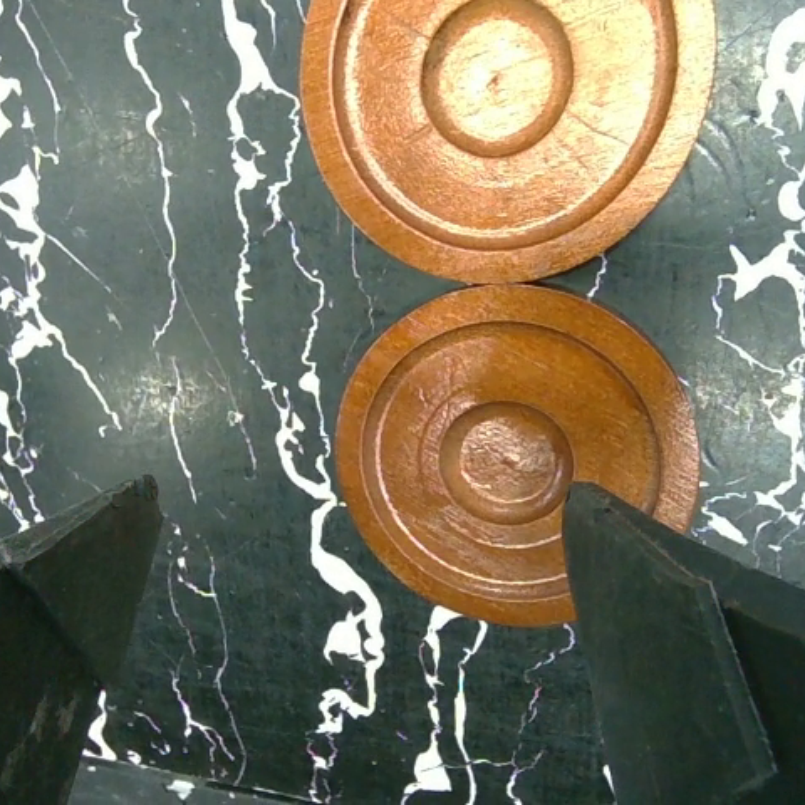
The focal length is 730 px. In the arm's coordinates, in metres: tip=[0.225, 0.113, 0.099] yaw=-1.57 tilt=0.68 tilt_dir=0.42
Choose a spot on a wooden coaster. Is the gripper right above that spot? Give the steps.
Wooden coaster: at (517, 398)
Where the gripper would land: (443, 401)
Offset right in the picture ≈ 0.022 m
Offset up in the picture ≈ 0.002 m
Picture right, in the arm's axes = (cos(yaw), sin(yaw)) = (cos(-1.57), sin(-1.57)) = (0.001, -1.000)
Picture up, in the arm's axes = (-sin(yaw), cos(yaw)) = (1.000, 0.001)
Move = offset right · picture right + offset up · picture up = 0.022 · (0.001, -1.000) + 0.002 · (1.000, 0.001) = (0.002, -0.022) m
Goal = tip + move = (0.225, 0.113) + (0.002, -0.022) = (0.227, 0.091) m
Length of the move = √(0.002² + (-0.022)²) = 0.022 m
Lined up (within 0.02 m)? 0.022 ≥ 0.02, so no
